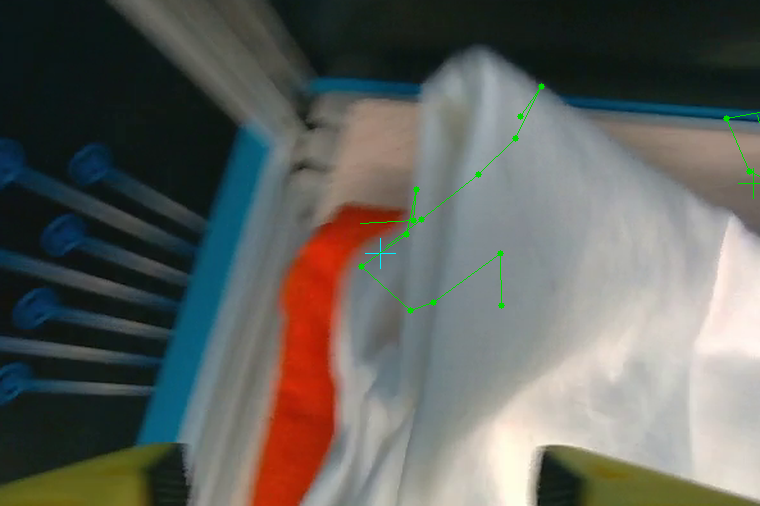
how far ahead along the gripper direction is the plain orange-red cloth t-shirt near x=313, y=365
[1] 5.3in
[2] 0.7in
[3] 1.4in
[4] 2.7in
[1]
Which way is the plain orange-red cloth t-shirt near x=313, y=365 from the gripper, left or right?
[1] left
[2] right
[1]
